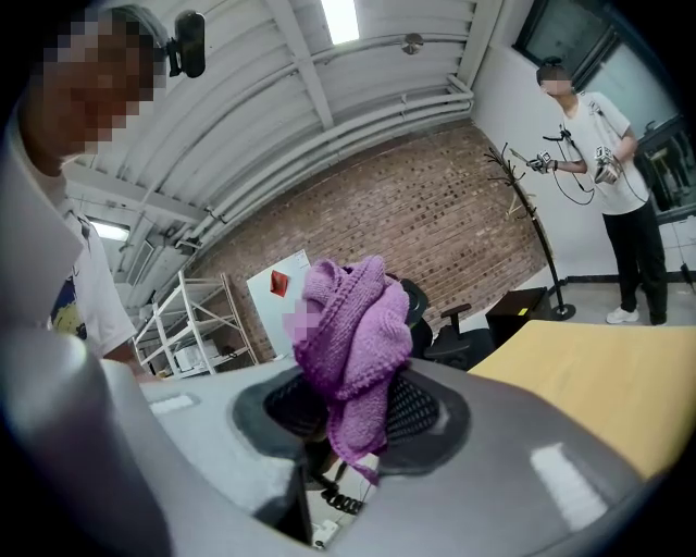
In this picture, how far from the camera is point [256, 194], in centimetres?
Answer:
150.3 centimetres.
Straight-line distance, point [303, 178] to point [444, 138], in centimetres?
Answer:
176.3 centimetres.
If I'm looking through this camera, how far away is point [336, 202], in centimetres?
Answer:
164.5 centimetres.
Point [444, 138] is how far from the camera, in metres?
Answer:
1.469 metres.
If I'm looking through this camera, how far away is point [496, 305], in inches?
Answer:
42.8 inches.
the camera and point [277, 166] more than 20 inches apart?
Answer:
Yep.
